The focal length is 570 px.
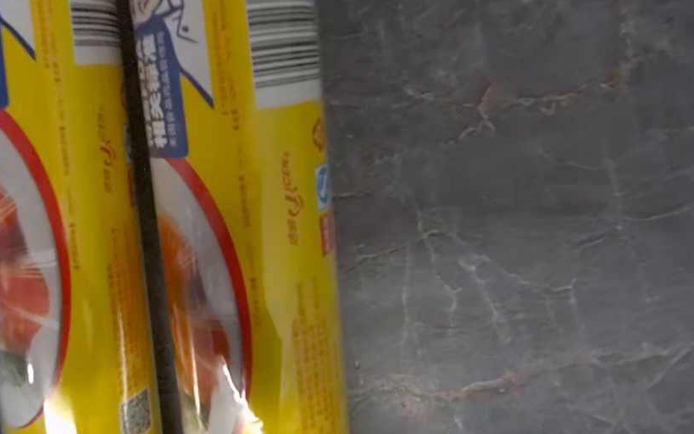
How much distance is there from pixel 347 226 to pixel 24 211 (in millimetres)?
83

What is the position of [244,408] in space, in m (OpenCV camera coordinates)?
(-0.023, 0.039, 0.126)

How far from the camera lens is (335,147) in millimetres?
153

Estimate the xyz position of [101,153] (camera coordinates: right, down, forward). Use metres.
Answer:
(-0.054, -0.013, 0.117)

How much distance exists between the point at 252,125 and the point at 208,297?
0.117 ft

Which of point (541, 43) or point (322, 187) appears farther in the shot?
point (541, 43)

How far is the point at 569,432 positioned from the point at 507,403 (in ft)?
0.057

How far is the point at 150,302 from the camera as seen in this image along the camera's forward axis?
0.477 feet

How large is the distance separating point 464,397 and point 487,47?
0.086m

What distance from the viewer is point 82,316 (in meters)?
0.116

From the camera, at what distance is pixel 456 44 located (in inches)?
6.00

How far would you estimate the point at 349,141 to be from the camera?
0.153m

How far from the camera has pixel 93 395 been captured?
0.395 feet

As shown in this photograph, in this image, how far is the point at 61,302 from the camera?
114 millimetres

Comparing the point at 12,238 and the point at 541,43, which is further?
the point at 541,43

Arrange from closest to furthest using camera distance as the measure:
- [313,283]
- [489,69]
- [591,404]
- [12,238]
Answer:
1. [12,238]
2. [313,283]
3. [489,69]
4. [591,404]

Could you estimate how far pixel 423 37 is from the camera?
15.1 cm
